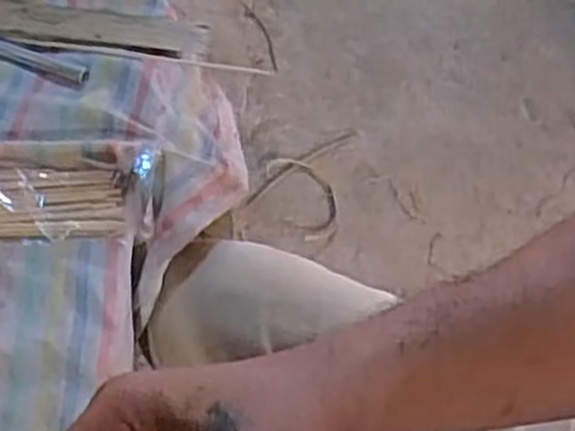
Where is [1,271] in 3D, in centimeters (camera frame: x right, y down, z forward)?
(-18.0, 3.6, 50.5)

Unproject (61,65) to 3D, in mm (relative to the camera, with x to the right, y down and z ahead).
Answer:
(-173, -114, 612)

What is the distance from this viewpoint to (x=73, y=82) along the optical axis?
1.980ft

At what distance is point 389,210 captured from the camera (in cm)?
112.0

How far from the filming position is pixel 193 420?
273 mm

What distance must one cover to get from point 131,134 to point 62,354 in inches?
6.84

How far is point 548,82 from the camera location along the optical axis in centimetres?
121.3

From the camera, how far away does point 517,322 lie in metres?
0.344

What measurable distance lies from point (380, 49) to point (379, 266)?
33.2cm

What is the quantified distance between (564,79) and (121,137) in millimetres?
826

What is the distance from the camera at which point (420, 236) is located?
1.111 meters

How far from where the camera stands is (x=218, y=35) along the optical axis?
1.148m

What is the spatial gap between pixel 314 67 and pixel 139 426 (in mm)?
960

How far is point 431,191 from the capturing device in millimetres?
1139

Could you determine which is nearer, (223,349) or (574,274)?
(574,274)

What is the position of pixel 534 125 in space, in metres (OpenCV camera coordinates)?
(0.339, -0.127, 1.192)

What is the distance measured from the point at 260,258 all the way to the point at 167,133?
0.115m

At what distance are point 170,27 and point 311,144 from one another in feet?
1.674

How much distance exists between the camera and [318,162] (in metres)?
1.128
